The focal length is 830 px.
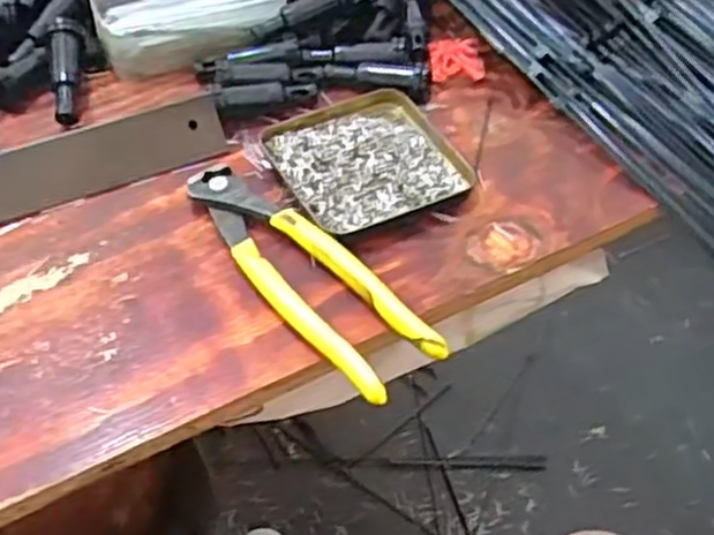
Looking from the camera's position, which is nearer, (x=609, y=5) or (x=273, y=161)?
(x=273, y=161)

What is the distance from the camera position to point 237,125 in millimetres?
494

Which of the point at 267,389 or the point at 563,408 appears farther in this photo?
the point at 563,408

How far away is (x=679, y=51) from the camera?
0.500 m

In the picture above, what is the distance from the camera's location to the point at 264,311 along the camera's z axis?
407mm

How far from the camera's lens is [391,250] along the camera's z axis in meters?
0.435

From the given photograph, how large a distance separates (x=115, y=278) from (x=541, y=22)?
1.015 ft

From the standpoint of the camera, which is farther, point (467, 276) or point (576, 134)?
point (576, 134)

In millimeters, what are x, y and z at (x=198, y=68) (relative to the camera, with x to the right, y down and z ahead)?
(-99, -125, 520)

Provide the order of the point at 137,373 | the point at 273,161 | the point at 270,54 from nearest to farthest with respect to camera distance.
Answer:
the point at 137,373 → the point at 273,161 → the point at 270,54

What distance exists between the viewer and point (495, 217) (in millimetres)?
453

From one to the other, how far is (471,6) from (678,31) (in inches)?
5.10

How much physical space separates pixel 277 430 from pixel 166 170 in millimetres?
750

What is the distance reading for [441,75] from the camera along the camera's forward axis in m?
0.528

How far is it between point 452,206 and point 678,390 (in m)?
0.944

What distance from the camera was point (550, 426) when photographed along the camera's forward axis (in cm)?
119.1

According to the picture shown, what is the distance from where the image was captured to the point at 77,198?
0.457 m

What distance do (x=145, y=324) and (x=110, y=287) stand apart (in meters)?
0.031

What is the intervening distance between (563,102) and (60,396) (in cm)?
33.0

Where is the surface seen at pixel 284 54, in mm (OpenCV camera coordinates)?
(-46, -134, 521)

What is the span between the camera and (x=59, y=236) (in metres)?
0.436

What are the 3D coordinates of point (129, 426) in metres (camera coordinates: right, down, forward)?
(-0.100, 0.070, 0.365)

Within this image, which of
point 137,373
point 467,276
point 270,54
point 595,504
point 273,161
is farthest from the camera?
point 595,504
